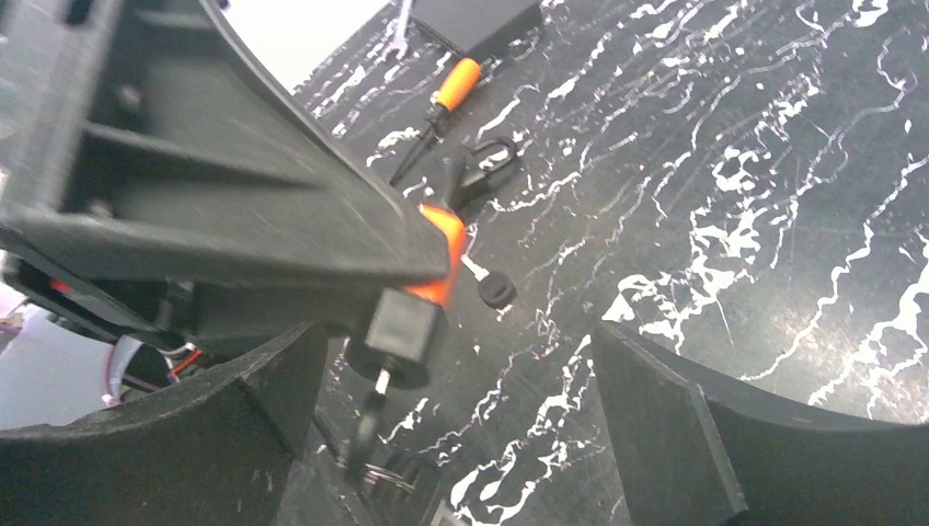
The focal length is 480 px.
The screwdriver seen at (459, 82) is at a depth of 49.9 centimeters.
